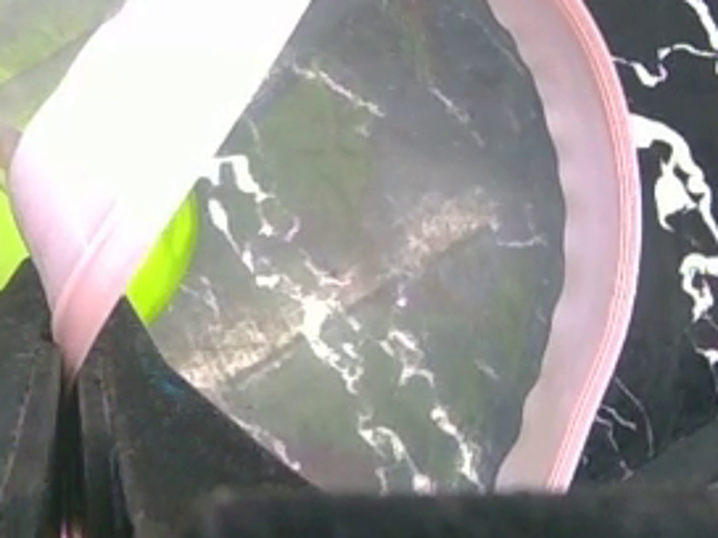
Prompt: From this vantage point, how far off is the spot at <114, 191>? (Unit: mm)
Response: I'd estimate 108 millimetres.

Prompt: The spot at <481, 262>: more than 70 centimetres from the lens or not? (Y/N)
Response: N

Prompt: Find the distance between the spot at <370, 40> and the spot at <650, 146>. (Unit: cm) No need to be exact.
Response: I get 11 centimetres.

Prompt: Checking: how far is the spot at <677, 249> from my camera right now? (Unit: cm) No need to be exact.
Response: Around 45 centimetres.

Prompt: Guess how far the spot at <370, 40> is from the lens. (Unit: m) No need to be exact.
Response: 0.40 metres or so.

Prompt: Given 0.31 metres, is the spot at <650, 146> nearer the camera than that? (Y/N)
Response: N

